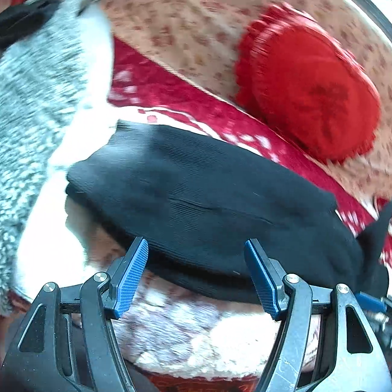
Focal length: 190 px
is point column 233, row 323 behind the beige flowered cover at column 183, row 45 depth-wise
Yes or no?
no
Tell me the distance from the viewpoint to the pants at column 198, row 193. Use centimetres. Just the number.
16.7
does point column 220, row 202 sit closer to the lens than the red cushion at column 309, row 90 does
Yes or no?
yes
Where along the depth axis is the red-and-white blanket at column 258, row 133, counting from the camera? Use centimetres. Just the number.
28.1
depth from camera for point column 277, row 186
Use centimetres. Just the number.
19.1
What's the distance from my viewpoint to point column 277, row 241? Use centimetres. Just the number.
17.0
